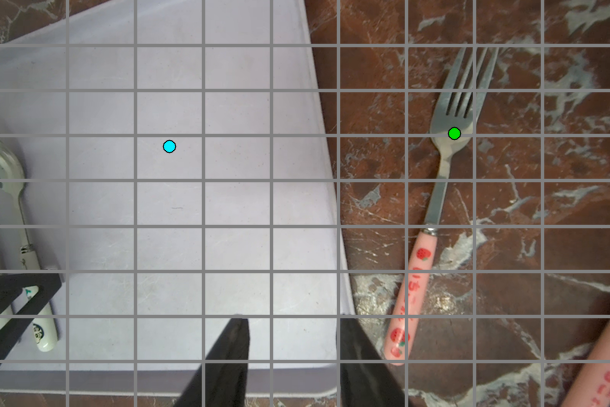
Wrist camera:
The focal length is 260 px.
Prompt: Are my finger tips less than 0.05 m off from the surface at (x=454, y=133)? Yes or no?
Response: No

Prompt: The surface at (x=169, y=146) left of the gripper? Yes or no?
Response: Yes

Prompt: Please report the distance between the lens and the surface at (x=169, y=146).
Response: 0.19 m

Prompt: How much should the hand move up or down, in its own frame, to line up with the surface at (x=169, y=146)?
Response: Up: 0.02 m

